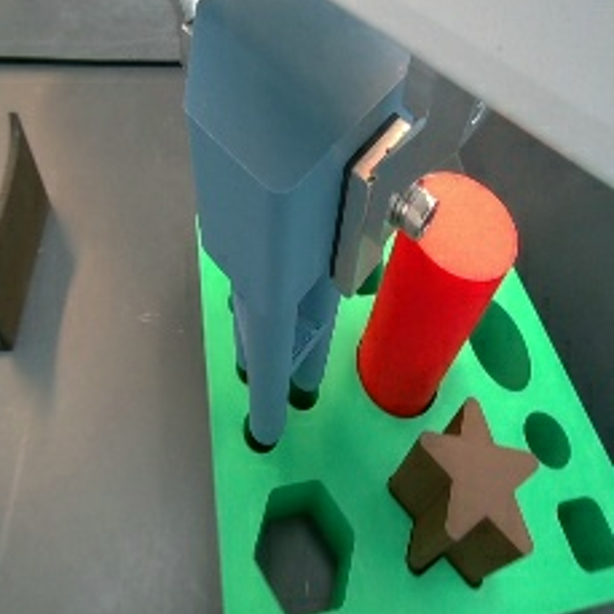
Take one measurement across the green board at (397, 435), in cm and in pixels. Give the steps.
Actual size: about 23.1 cm
Edge pixels: (213, 435), (596, 435)
Size in pixels = 596 - 213 = 383 px
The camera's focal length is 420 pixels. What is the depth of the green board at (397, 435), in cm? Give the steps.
Depth = focal length * actual size / size in pixels = 420 * 23.1 / 383 = 25.3 cm
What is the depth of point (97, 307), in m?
0.34
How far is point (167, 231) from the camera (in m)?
0.38
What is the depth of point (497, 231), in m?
0.19
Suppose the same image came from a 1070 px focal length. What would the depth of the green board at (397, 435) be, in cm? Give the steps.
Depth = focal length * actual size / size in pixels = 1070 * 23.1 / 383 = 64.5 cm
